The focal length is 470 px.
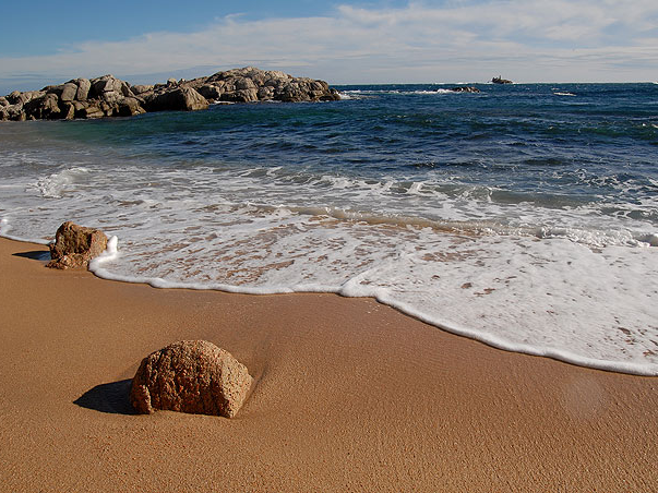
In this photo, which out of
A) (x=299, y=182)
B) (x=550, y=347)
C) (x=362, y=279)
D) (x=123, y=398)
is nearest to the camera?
(x=123, y=398)

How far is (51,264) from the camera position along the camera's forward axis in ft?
14.2

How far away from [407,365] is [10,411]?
6.97ft

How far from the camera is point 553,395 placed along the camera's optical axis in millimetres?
2552

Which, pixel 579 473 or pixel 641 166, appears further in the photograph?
pixel 641 166

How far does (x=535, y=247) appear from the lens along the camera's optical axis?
486 cm

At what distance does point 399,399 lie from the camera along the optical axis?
8.13 ft

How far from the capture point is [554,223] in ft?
18.8

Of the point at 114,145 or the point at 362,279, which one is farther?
the point at 114,145

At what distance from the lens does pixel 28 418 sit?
7.34ft

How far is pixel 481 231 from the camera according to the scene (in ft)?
17.8

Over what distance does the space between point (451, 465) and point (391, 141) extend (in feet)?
42.0

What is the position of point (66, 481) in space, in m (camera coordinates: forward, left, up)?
(1.85, 1.06, -0.95)

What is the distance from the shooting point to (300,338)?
3.11 meters

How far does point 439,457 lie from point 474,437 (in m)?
0.23

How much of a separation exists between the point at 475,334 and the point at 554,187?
5649 millimetres

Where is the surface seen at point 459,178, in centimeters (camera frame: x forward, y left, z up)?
(870, -243, 127)

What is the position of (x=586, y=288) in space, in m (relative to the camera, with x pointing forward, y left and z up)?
(3.83, -2.09, -0.34)

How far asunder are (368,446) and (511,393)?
933 millimetres

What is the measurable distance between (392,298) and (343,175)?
595cm

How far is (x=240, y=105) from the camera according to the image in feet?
125

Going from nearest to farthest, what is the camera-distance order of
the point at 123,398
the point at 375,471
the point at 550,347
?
the point at 375,471
the point at 123,398
the point at 550,347

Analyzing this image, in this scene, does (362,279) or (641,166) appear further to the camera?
(641,166)
